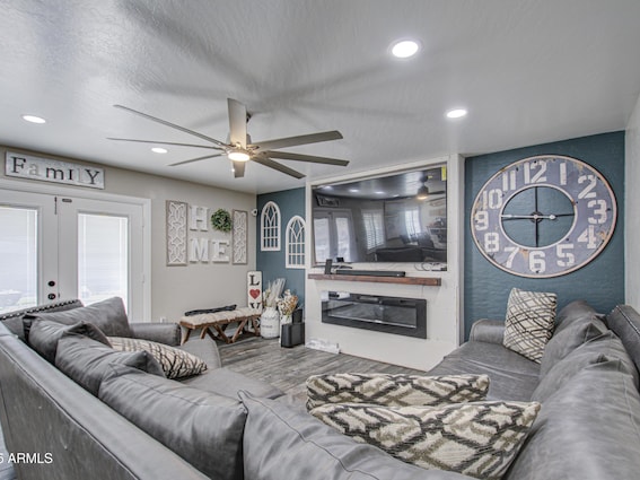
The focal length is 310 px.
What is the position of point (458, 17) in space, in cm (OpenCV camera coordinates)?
(64, -101, 140)

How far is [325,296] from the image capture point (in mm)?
4442

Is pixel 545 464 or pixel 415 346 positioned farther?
pixel 415 346

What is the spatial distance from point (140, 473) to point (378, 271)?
341 cm

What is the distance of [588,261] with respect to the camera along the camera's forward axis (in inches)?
107

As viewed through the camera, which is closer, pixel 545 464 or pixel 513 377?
pixel 545 464

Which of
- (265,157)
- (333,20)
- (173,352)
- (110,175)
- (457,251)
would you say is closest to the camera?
(333,20)

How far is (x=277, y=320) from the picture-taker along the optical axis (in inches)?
195

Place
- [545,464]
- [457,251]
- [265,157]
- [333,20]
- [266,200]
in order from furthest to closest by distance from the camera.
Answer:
[266,200] > [457,251] > [265,157] > [333,20] > [545,464]

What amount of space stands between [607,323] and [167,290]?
15.8 ft

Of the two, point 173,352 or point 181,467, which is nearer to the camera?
point 181,467

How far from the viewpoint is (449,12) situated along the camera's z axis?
138 centimetres

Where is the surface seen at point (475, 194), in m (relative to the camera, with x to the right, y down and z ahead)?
(1.70, -0.49, 3.33)

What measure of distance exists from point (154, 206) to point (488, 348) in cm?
431

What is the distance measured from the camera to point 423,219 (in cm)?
353

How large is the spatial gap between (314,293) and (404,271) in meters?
1.45

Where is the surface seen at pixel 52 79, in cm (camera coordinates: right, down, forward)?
(-165, -99, 203)

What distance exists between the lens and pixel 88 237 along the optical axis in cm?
386

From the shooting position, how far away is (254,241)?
5766 mm

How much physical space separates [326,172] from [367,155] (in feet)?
2.75

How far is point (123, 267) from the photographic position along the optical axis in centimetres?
413

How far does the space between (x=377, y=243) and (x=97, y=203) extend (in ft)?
11.2

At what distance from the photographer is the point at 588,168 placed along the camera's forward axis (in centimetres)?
272
